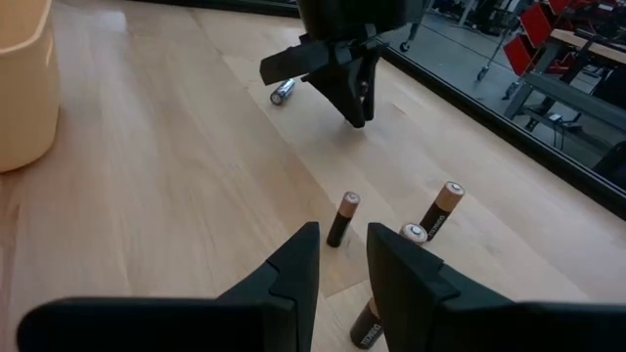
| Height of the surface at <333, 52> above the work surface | 7.7 centimeters |
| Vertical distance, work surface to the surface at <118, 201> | 0.0 centimeters |
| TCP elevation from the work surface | 8.0 centimeters |
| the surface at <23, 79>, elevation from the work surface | 6.1 centimeters |
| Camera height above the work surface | 15.9 centimeters |
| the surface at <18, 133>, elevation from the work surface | 3.1 centimeters |
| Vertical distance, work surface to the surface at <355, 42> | 8.2 centimeters |
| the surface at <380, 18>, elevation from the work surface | 10.5 centimeters |
